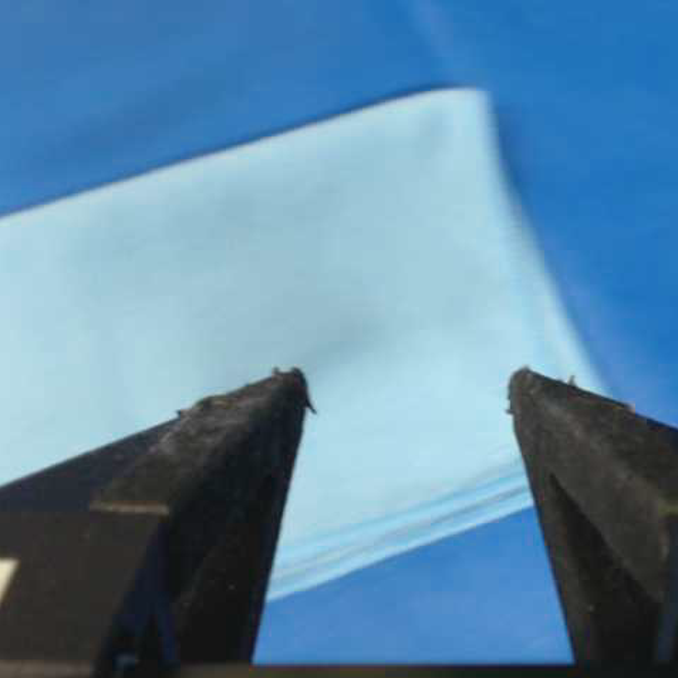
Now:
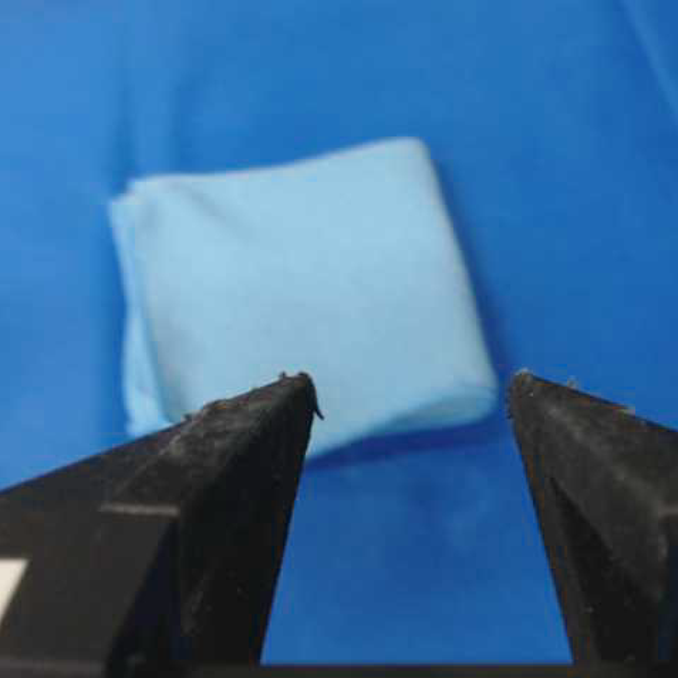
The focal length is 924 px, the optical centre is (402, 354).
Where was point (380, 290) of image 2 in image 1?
hidden
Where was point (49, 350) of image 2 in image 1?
out of view
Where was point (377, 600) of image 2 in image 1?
out of view
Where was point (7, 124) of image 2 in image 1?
out of view
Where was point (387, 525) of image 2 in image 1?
out of view
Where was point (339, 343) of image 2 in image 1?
hidden
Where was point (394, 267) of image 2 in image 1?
[109, 429]
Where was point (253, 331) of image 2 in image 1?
out of view
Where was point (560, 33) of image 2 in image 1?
out of view
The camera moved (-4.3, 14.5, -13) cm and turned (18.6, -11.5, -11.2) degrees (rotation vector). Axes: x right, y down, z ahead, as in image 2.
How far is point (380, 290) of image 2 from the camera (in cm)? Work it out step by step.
Match in image 1: hidden, so can't triangulate
Depth ≈ 41.0 cm
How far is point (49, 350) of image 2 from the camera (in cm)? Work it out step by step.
Match in image 1: out of view, so can't triangulate
Depth ≈ 40.2 cm
